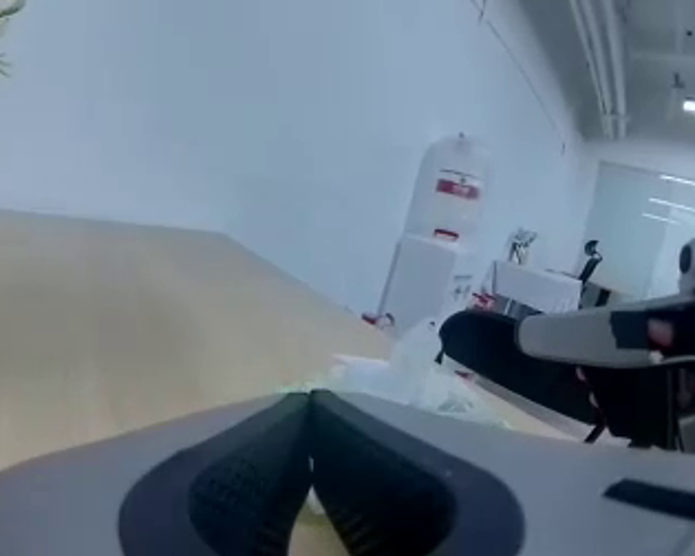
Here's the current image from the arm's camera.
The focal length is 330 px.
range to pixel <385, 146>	1.230 m
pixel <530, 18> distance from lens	1.858 m
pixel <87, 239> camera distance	0.493 m
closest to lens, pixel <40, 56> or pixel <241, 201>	pixel <40, 56>
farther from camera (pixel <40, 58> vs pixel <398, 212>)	pixel <398, 212>
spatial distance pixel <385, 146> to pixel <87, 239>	1.063 m
